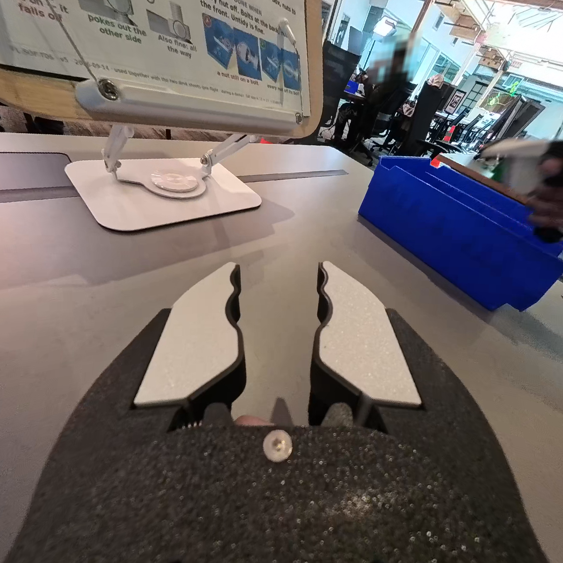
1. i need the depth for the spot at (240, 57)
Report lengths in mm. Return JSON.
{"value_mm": 231}
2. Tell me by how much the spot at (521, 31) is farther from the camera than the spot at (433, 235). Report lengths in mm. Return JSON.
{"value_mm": 4132}
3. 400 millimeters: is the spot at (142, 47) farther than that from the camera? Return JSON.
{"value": false}
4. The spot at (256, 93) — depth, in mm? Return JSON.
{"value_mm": 251}
